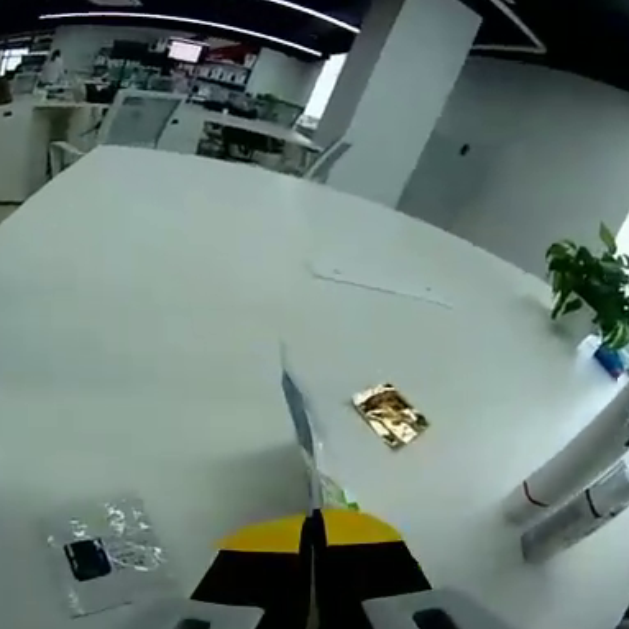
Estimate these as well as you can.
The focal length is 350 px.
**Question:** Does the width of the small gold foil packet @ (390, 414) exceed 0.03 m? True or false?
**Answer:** true

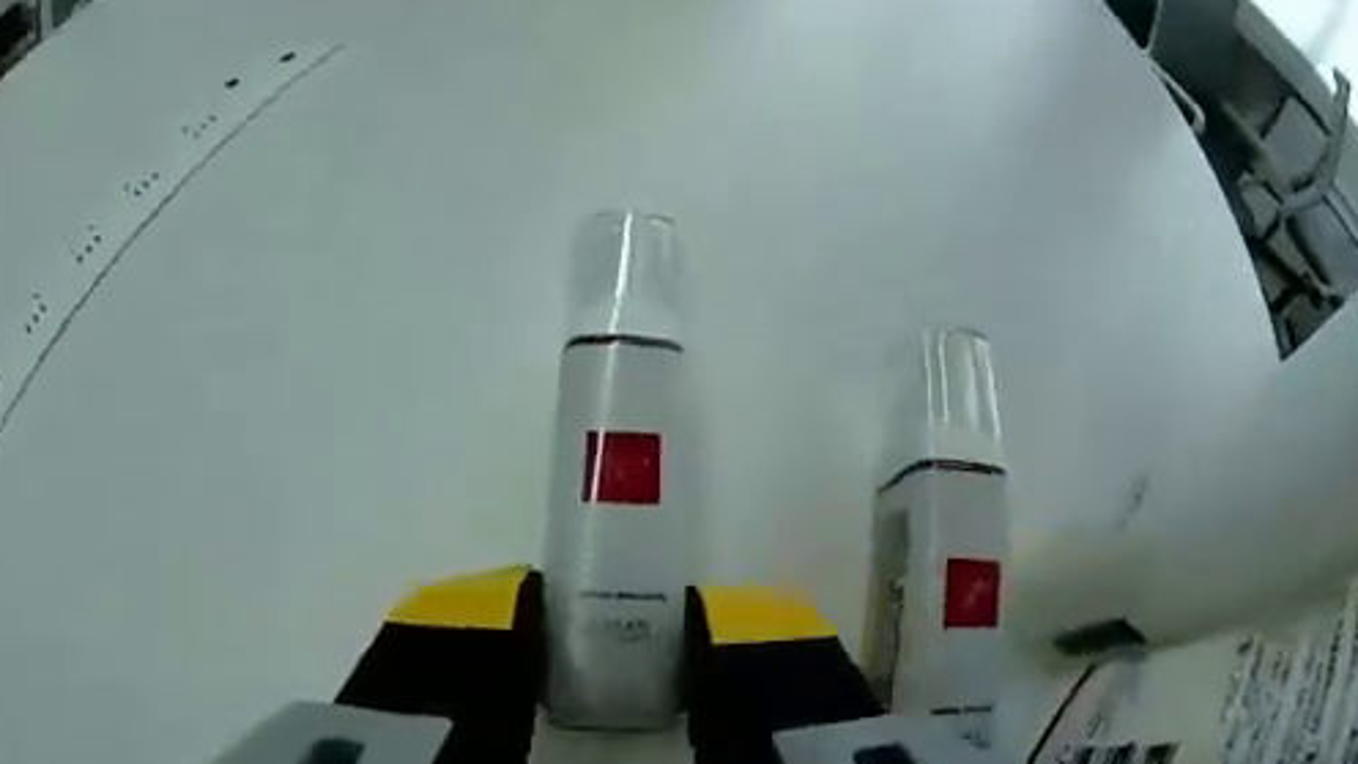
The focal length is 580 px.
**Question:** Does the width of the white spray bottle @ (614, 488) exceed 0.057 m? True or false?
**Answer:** false

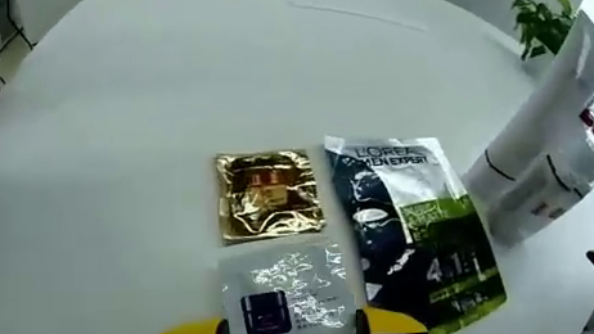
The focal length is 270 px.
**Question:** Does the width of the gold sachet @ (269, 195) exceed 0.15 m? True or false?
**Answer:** false

